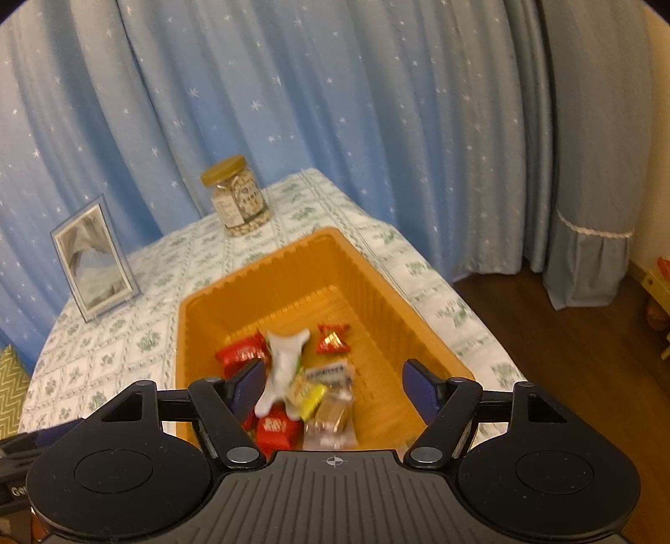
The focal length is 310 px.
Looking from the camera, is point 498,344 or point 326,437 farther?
point 498,344

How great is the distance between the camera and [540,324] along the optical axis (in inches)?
42.00

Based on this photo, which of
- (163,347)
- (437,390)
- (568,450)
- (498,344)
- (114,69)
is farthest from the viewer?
(114,69)

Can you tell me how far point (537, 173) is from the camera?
0.962 metres

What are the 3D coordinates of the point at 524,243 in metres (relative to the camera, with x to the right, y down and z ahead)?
(0.860, -0.208, 1.225)

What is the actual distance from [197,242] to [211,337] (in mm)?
371

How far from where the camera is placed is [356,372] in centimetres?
28.9

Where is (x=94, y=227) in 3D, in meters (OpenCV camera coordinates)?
(-0.471, -0.124, 0.479)

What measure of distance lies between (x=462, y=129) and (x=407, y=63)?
1.229ft

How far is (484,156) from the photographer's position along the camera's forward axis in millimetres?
995

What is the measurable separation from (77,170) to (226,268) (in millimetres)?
624

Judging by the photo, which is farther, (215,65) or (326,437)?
(215,65)

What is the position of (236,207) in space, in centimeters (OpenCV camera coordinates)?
(-18.1, -15.3, 55.1)

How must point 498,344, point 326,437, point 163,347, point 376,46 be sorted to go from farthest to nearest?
point 376,46
point 163,347
point 498,344
point 326,437

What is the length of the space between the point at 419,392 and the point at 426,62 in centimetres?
98.3

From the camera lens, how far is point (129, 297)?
523mm

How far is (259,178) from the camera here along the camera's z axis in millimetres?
802

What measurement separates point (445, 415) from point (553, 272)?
1355 mm

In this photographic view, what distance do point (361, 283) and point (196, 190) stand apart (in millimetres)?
653

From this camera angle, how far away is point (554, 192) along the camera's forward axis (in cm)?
96.7

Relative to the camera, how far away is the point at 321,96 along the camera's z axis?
763 mm

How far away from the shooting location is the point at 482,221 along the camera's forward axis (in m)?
1.168

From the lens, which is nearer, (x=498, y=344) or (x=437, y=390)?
(x=437, y=390)
